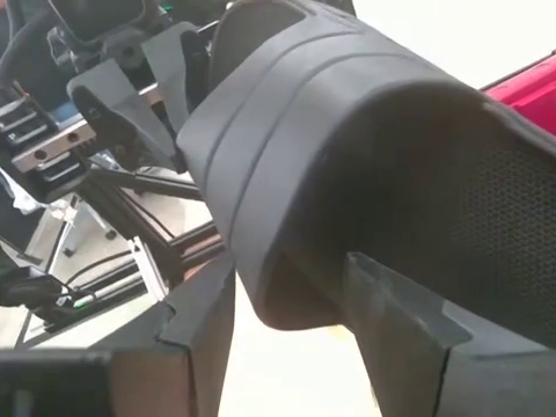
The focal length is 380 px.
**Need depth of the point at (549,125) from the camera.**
roughly 29.0 cm

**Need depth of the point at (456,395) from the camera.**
roughly 5.5 cm

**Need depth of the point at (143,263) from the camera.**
roughly 56.1 cm

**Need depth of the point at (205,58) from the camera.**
roughly 18.8 cm

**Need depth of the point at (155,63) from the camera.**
roughly 17.7 cm

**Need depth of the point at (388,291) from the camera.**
roughly 7.9 cm

